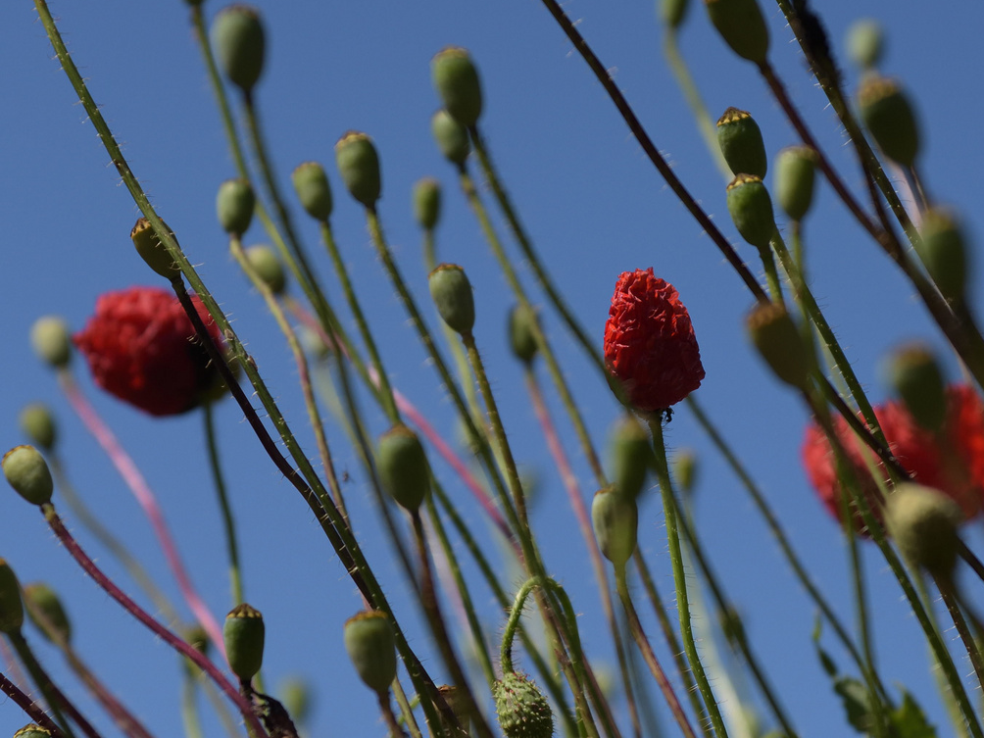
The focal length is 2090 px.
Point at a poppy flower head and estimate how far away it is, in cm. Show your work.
Location: (148, 350)
Opposite edges: (95, 311), (208, 396)
Size in the image = sqrt((208 - 95)^2 + (396 - 311)^2) = 141 px
Physical size ≈ 3.8 cm
Depth = focal length * physical size / size in the image = 2090 * 3.8 / 141 = 56.3 cm
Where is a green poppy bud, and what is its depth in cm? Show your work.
Location: (889, 118)
Opposite edges: (867, 74), (911, 164)
Size in the image = sqrt((911 - 867)^2 + (164 - 74)^2) = 100 px
Physical size ≈ 1.5 cm
Depth = focal length * physical size / size in the image = 2090 * 1.5 / 100 = 31.4 cm
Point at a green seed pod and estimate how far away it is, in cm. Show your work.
Location: (924, 528)
Opposite edges: (901, 482), (950, 581)
Size in the image = sqrt((950 - 901)^2 + (581 - 482)^2) = 110 px
Physical size ≈ 1.5 cm
Depth = focal length * physical size / size in the image = 2090 * 1.5 / 110 = 28.5 cm
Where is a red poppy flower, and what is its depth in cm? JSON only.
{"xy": [912, 452], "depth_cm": 46.7}
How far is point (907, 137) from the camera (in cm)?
31.2
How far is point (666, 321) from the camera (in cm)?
40.3
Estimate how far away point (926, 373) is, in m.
0.28
